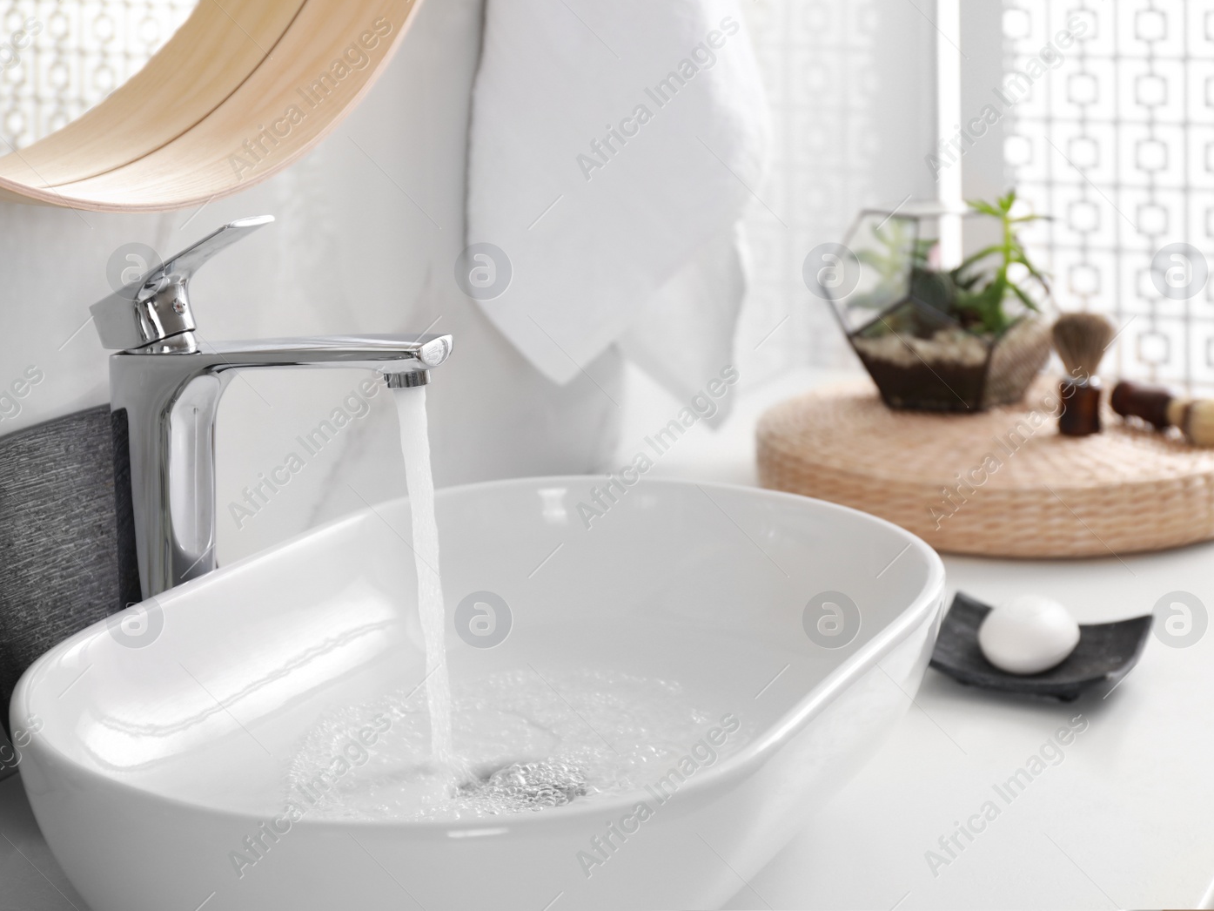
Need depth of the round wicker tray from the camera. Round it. 1.4m.
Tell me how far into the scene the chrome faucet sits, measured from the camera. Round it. 1.1m.
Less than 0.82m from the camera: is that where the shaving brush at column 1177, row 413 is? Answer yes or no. No.
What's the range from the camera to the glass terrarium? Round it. 1.5m.
